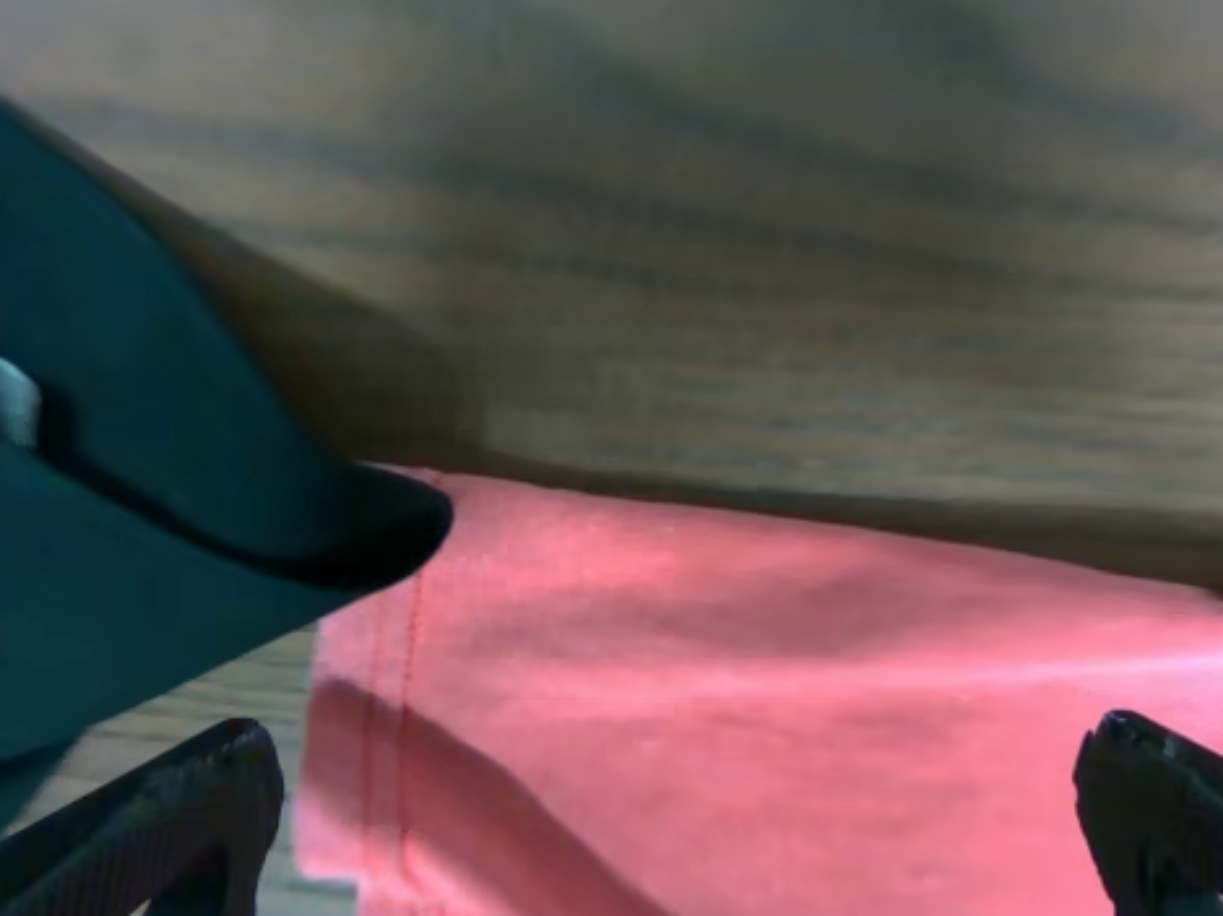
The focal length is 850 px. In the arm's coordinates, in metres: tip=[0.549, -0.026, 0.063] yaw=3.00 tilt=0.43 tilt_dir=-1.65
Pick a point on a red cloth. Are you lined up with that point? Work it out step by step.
Red cloth: at (683, 716)
Where the gripper would land: (684, 624)
Error right in the picture ≈ 0.001 m
Error up in the picture ≈ -0.018 m
Picture right, in the arm's axes = (cos(yaw), sin(yaw)) = (cos(3.00), sin(3.00)) = (-0.990, 0.141)
Picture up, in the arm's axes = (-sin(yaw), cos(yaw)) = (-0.141, -0.990)
Move = error right × picture right + error up × picture up = 0.001 × (-0.990, 0.141) + (-0.018) × (-0.141, -0.990) = (0.002, 0.018) m
Target = tip + move = (0.549, -0.026) + (0.002, 0.018) = (0.551, -0.008) m
Length of the move = √(0.002² + 0.018²) = 0.018 m
Lined up (within 0.02 m)? 0.018 < 0.02, so yes
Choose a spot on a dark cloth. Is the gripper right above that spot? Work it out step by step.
Dark cloth: at (76, 565)
Where the gripper would land: (684, 624)
Error right in the picture ≈ -0.111 m
Error up in the picture ≈ 0.012 m
Picture right, in the arm's axes = (cos(yaw), sin(yaw)) = (cos(3.00), sin(3.00)) = (-0.990, 0.141)
Picture up, in the arm's axes = (-sin(yaw), cos(yaw)) = (-0.141, -0.990)
Move = error right × picture right + error up × picture up = -0.111 × (-0.990, 0.141) + 0.012 × (-0.141, -0.990) = (0.108, -0.028) m
Target = tip + move = (0.549, -0.026) + (0.108, -0.028) = (0.657, -0.054) m
Length of the move = √(0.108² + (-0.028)²) = 0.112 m
Lined up (within 0.02 m)? 0.112 ≥ 0.02, so no
